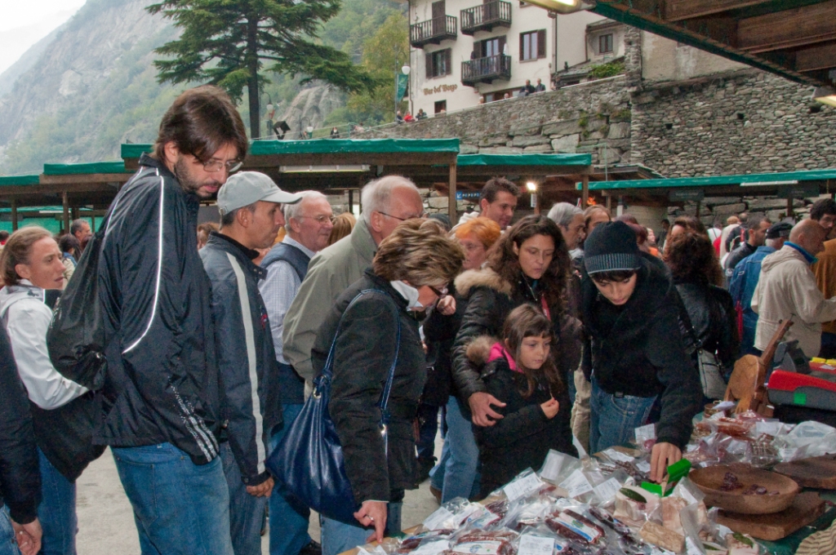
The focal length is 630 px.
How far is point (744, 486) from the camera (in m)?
2.054
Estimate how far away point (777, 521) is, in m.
1.955
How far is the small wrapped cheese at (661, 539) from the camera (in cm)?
173.9
